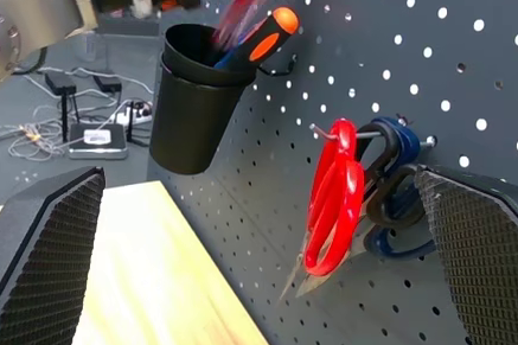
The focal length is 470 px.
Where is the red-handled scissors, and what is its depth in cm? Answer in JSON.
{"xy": [336, 197], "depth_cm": 23.2}
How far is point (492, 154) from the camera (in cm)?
23.4
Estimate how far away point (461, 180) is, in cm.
9.0
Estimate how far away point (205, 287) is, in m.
0.514
